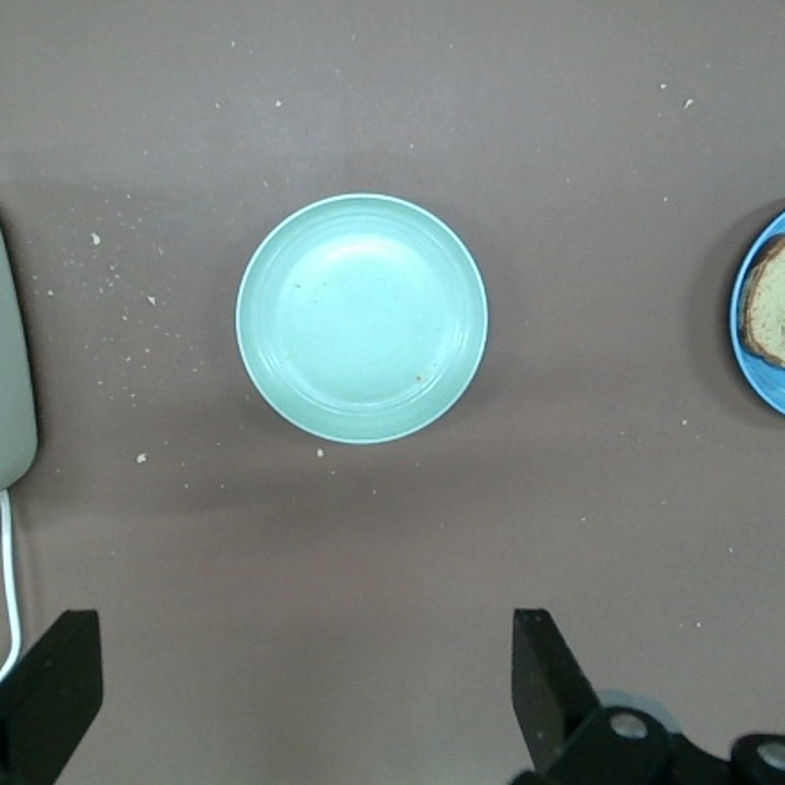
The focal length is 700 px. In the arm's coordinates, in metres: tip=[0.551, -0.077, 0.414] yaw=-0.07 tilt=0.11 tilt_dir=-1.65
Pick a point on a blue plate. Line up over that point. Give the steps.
Blue plate: pixel (360, 308)
Going straight down, the gripper lands at: (341, 338)
Gap right in the image ≈ 0.016 m
Gap up in the image ≈ 0.024 m
Image right, in the arm's axes = (cos(yaw), sin(yaw)) = (cos(-0.07), sin(-0.07)) = (0.998, -0.070)
Image up, in the arm's axes = (-sin(yaw), cos(yaw)) = (0.070, 0.998)
Move = gap right × image right + gap up × image up = 0.016 × (0.998, -0.070) + 0.024 × (0.070, 0.998) = (0.018, 0.023) m
Goal = tip + move = (0.551, -0.077) + (0.018, 0.023) = (0.569, -0.054) m
Length of the move = √(0.018² + 0.023²) = 0.029 m
Lined up before moving (within 0.02 m)? 0.029 ≥ 0.02, so no
